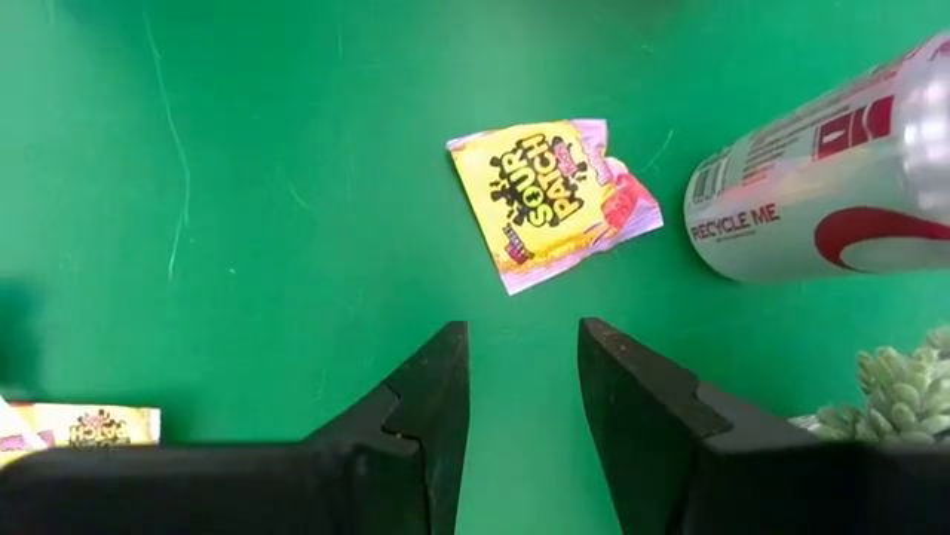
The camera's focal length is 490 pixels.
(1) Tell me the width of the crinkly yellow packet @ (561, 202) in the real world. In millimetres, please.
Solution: 64 millimetres.
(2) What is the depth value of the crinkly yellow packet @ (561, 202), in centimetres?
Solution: 21.1 centimetres.
